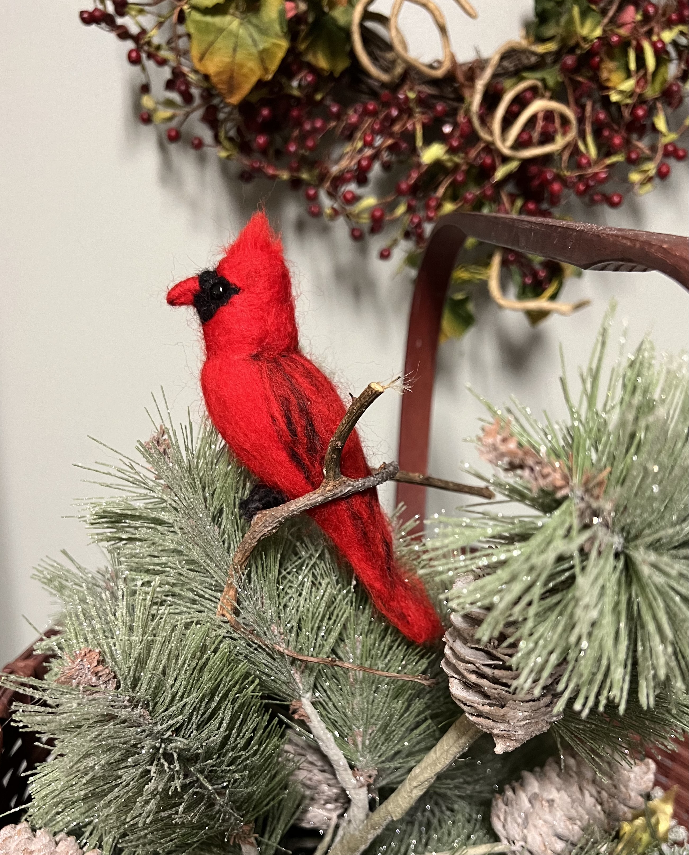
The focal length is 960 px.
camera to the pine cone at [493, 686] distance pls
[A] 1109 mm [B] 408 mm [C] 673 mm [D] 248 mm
[D] 248 mm
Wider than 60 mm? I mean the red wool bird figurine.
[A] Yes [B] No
[B] No
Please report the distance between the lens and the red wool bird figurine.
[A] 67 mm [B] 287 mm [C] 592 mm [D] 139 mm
[B] 287 mm
